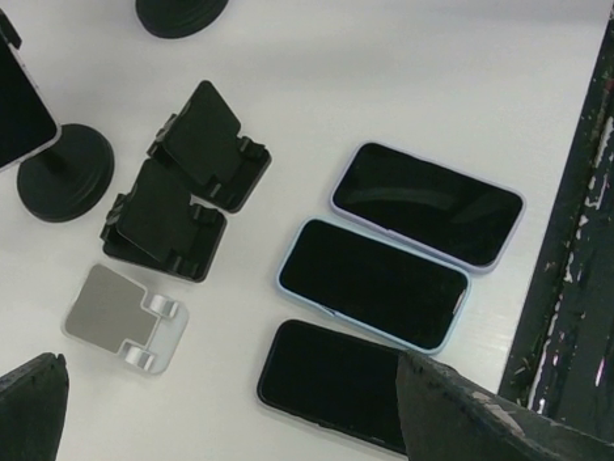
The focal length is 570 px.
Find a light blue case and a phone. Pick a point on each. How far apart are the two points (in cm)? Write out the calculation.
Light blue case: at (388, 241), depth: about 48.2 cm
Phone: at (437, 208), depth: about 47.3 cm
Gap in the image plane: about 4.7 cm
Depth gap = 48.2 - 47.3 = 0.9 cm
Straight-line distance = sqrt(gap in the image plane^2 + depth gap^2) = sqrt(4.7^2 + 0.9^2) = 4.8 cm
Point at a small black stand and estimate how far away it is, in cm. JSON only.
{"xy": [164, 232], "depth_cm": 49.4}
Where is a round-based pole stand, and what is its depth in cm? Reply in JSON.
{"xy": [183, 8], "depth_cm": 61.4}
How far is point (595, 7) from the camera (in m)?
0.49
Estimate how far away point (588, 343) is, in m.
0.42
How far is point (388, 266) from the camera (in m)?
0.47
